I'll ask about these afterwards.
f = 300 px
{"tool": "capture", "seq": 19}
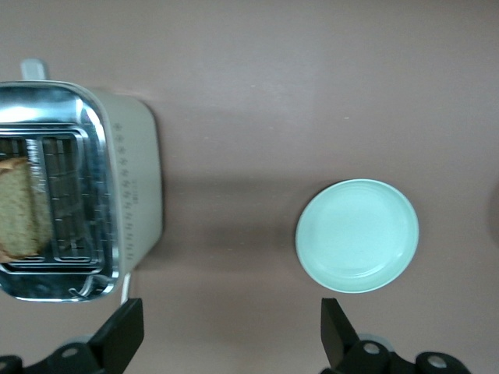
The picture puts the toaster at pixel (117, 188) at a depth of 33.4 cm.
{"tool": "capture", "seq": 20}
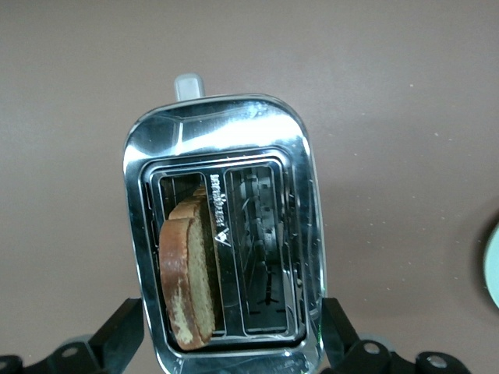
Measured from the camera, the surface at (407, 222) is 40.8 cm away.
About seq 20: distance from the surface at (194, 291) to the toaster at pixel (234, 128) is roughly 11.9 cm
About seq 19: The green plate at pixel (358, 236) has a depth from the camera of 51.5 cm.
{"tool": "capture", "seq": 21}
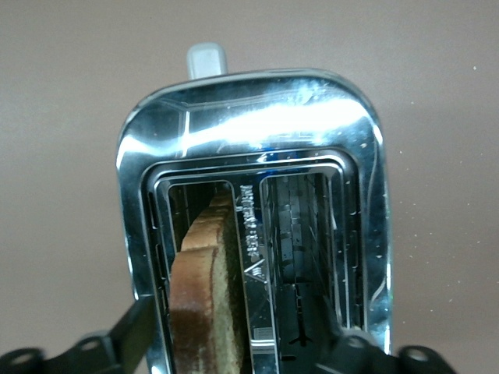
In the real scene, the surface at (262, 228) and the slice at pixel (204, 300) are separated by 5.3 cm, point to point.
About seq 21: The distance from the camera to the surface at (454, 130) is 32.3 cm.
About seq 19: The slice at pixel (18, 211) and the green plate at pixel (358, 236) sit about 47.3 cm from each other.
